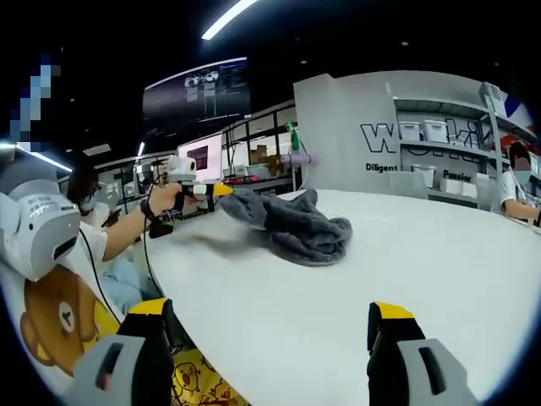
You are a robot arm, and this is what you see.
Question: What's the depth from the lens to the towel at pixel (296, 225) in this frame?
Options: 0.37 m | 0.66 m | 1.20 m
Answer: 0.37 m

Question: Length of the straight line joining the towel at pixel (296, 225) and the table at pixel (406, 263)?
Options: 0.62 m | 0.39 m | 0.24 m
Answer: 0.24 m

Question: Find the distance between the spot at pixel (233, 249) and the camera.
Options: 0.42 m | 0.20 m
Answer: 0.42 m

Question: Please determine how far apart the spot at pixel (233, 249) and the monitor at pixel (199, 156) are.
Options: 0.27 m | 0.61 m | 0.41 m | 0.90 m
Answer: 0.61 m

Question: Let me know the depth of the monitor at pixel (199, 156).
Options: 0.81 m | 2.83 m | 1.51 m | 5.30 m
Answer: 0.81 m

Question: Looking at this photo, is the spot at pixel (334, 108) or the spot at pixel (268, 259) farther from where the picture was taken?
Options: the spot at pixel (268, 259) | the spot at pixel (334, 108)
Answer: the spot at pixel (334, 108)

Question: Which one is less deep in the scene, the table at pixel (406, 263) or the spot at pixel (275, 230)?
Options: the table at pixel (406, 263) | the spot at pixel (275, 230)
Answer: the table at pixel (406, 263)

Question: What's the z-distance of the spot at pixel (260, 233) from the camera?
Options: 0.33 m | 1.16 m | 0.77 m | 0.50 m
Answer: 0.50 m

